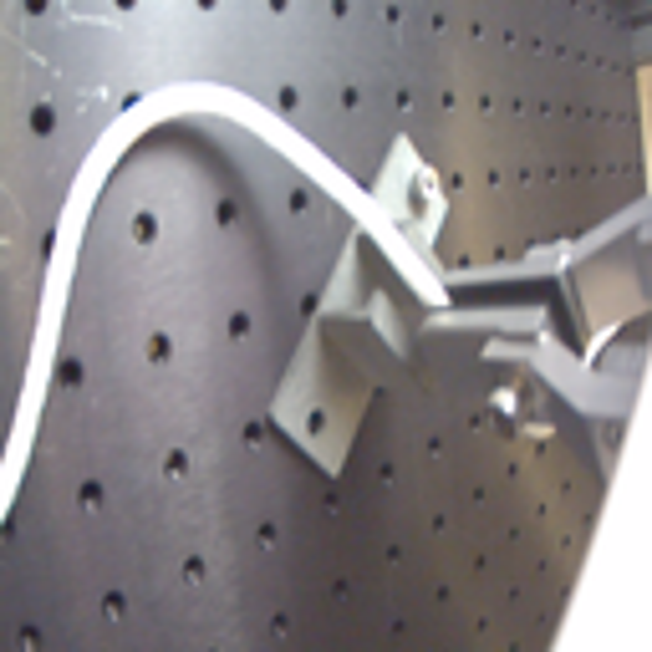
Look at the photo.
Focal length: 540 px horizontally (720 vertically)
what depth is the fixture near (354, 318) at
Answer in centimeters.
About 15.1 centimeters
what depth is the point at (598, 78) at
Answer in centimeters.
About 28.4 centimeters
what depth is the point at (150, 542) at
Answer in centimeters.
About 13.9 centimeters
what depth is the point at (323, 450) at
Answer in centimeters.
About 16.9 centimeters
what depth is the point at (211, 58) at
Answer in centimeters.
About 14.5 centimeters
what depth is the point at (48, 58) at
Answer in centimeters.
About 11.8 centimeters
